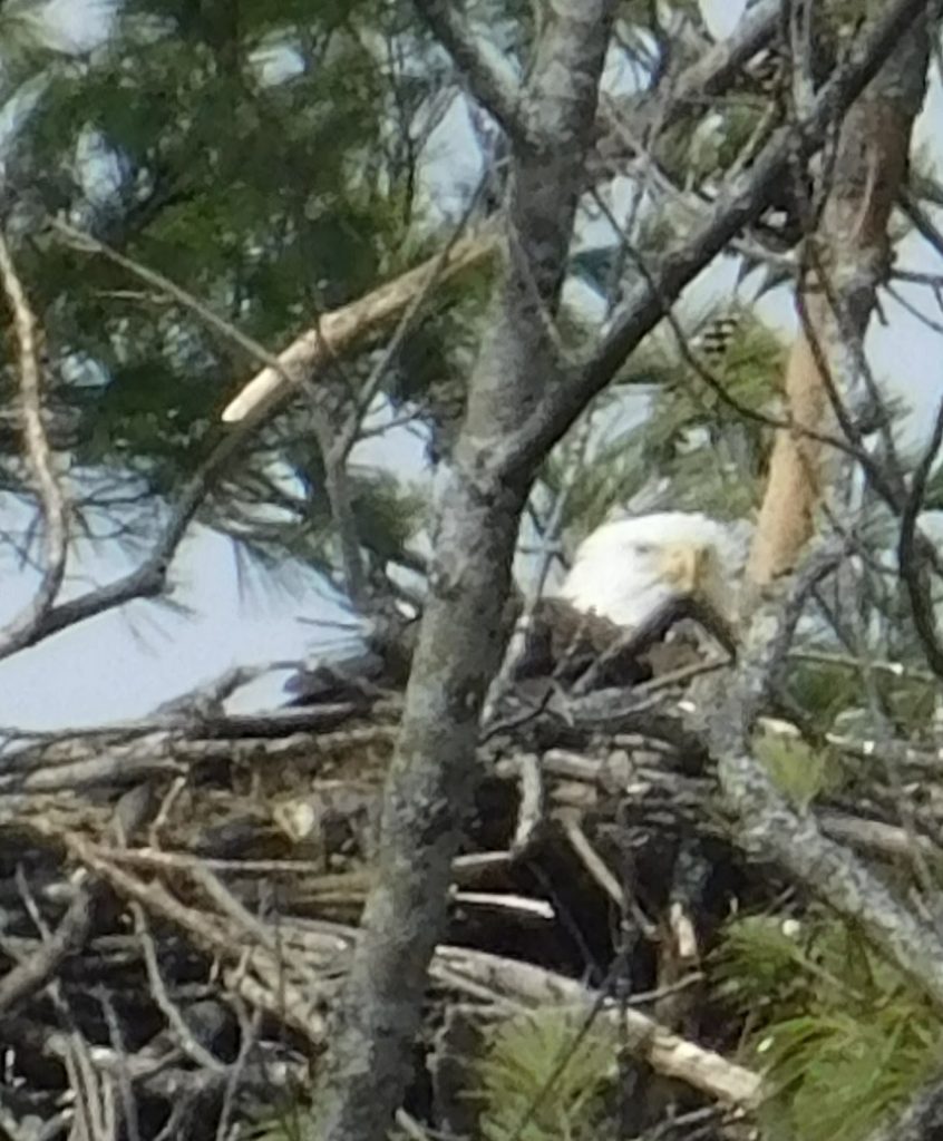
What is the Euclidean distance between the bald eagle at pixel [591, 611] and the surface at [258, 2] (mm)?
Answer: From the bald eagle at pixel [591, 611] to the surface at [258, 2] it is 553 mm.
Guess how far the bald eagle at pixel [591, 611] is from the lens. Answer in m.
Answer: The bald eagle at pixel [591, 611] is at a depth of 3.167 m.
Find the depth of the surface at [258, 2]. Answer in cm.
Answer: From the viewpoint of this photo, the surface at [258, 2] is 311.6 cm away.
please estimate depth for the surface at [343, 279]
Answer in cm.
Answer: In this image, the depth of the surface at [343, 279] is roughly 320.8 cm.
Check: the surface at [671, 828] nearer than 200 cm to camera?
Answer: no
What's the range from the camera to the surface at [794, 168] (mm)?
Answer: The estimated depth of the surface at [794, 168] from the camera is 2176 mm.
